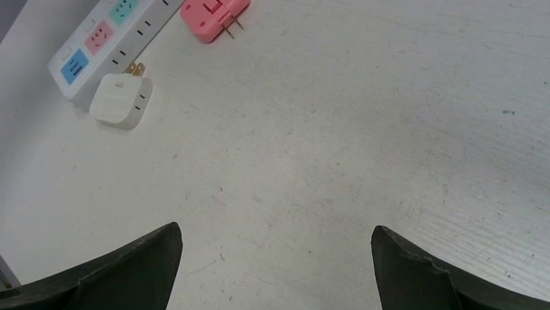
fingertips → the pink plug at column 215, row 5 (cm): 29
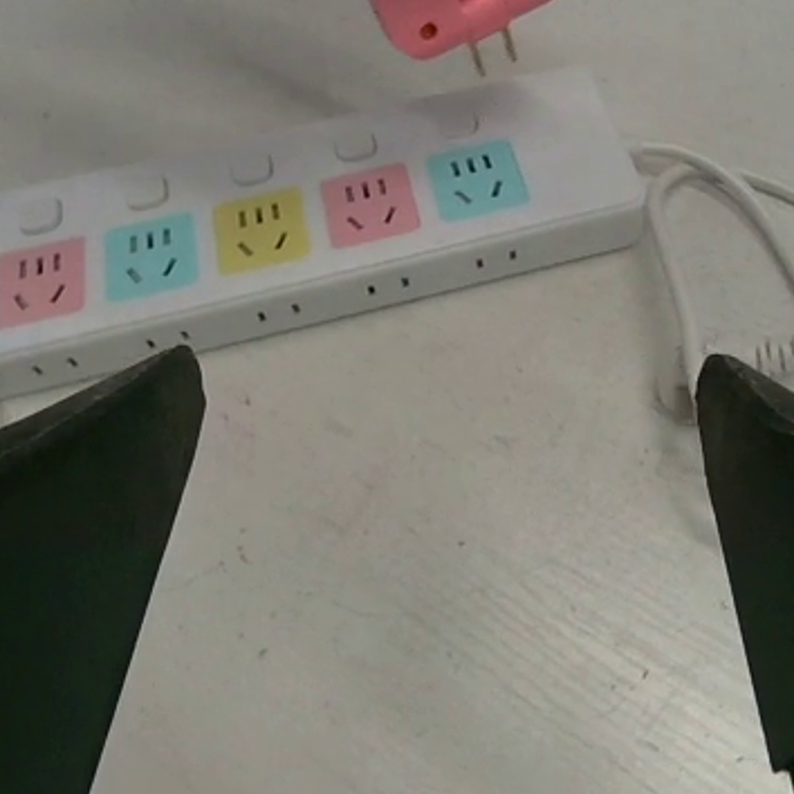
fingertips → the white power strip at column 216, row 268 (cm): 20
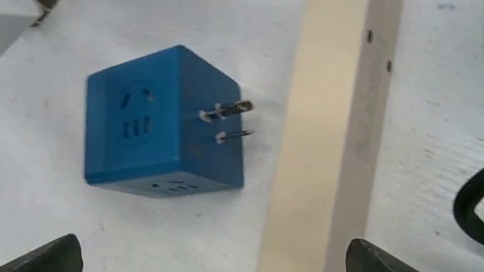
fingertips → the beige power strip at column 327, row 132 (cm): 7
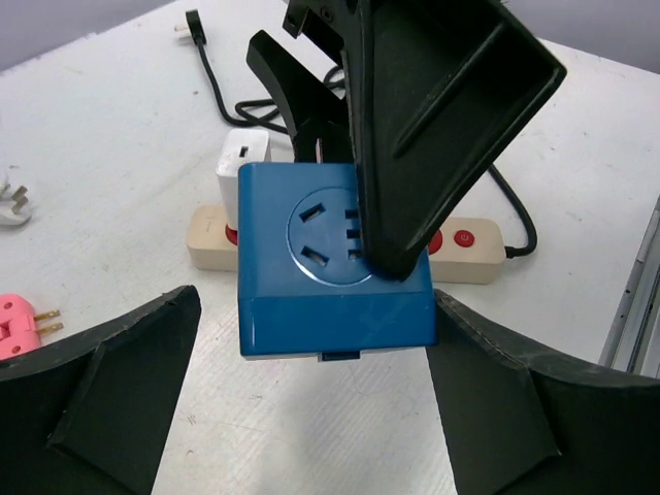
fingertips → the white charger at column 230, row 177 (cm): 15
